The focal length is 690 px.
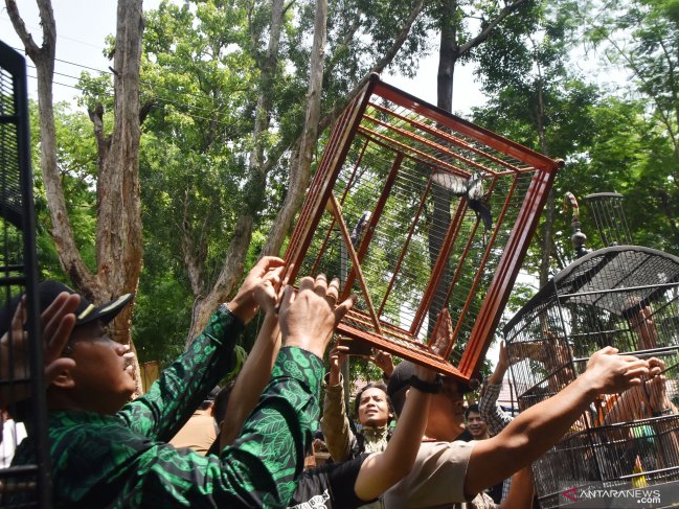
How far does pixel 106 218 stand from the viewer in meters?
8.71

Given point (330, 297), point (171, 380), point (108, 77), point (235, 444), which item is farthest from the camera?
point (108, 77)

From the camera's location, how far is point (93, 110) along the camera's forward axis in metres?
9.80

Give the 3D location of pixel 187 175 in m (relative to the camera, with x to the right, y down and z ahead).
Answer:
(-3.42, -1.79, 15.48)

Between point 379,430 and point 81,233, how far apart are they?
1576cm

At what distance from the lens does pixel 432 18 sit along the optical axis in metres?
13.9

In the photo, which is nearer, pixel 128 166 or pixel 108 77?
pixel 128 166

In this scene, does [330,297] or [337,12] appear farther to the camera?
[337,12]

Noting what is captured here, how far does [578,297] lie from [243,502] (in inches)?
123

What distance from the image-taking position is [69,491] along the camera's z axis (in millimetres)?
1342

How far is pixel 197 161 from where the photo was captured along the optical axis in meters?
15.8

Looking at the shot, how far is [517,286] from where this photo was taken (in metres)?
13.1

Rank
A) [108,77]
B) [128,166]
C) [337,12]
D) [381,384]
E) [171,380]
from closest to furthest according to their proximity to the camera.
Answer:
[171,380] → [381,384] → [128,166] → [337,12] → [108,77]

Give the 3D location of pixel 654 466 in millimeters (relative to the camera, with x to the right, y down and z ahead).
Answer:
(1711, 1154, 3754)

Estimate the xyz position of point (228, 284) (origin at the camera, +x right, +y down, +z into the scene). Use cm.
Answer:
(-185, 51, 1147)

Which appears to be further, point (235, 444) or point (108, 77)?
point (108, 77)

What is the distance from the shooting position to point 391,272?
259 cm

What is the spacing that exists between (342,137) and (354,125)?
0.14 m

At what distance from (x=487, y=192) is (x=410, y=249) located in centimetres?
37

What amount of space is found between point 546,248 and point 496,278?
991cm

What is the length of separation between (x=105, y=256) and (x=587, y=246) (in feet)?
28.8

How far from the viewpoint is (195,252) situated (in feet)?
53.3

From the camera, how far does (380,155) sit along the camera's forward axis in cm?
252
